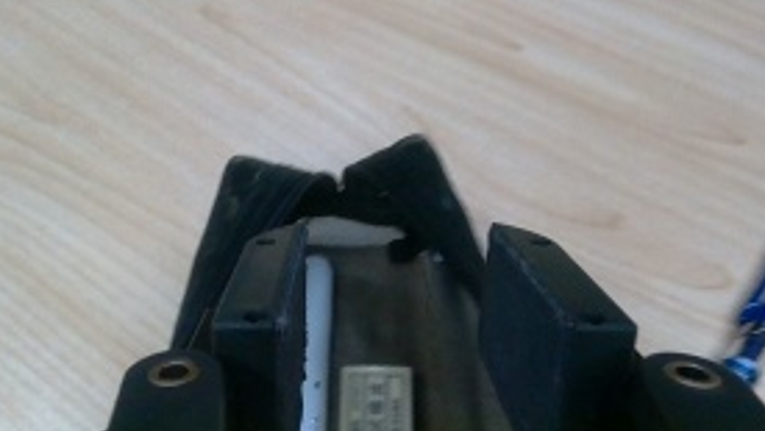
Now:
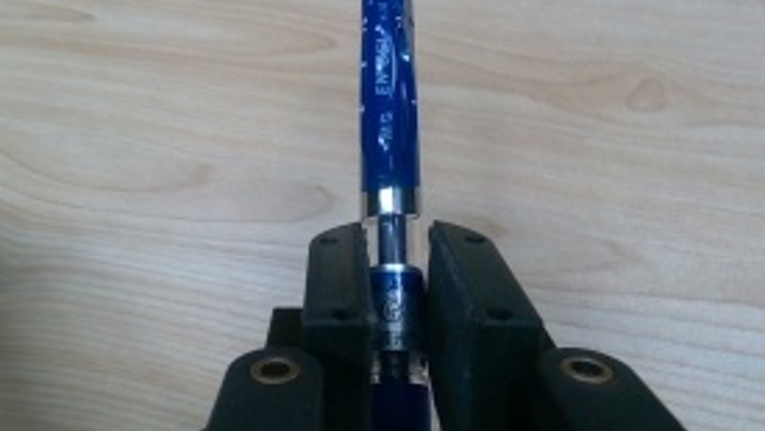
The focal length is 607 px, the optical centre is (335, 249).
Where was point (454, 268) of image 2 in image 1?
on the gripper
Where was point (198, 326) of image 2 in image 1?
hidden
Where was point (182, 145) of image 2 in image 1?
[597, 189]
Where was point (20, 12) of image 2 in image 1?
[457, 24]
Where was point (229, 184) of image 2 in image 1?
[638, 237]
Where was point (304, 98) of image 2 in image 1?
[711, 182]
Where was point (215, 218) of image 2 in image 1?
[624, 262]
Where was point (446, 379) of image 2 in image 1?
on the gripper
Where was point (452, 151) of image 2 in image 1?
out of view
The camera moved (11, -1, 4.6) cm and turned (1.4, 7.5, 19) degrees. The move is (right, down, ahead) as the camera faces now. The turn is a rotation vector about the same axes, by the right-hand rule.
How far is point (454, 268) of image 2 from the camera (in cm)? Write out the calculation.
In image 1: it moves with the camera, so can't triangulate
Estimated depth ~ 9.0 cm
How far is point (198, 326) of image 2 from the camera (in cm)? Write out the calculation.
In image 1: hidden, so can't triangulate
Estimated depth ~ 17.0 cm
